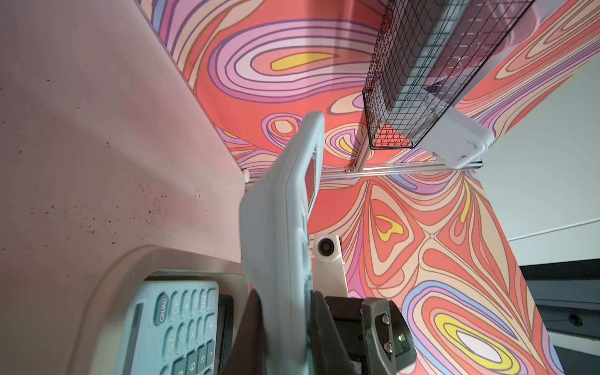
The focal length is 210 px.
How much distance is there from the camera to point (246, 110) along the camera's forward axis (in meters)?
0.558

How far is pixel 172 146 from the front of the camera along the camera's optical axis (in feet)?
1.200

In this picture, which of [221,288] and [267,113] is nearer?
[221,288]

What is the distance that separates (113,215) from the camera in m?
0.246

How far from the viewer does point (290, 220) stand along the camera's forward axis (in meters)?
0.079

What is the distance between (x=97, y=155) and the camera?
0.757ft

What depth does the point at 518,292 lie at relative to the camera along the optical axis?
667 millimetres

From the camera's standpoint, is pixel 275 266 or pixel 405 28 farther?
pixel 405 28

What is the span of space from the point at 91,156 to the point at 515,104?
3.192 ft

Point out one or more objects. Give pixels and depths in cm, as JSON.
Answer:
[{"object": "calculator", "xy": [282, 227], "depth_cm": 7.8}]

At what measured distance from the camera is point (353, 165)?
32.17 inches

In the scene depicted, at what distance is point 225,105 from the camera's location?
534mm

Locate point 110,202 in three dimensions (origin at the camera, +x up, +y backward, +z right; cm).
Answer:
(-2.0, -24.2, -22.1)

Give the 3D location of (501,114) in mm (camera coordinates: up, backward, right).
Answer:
(206, -659, 629)

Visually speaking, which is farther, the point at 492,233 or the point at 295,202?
the point at 492,233

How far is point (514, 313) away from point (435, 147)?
65.2 cm

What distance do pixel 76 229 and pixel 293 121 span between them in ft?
1.646
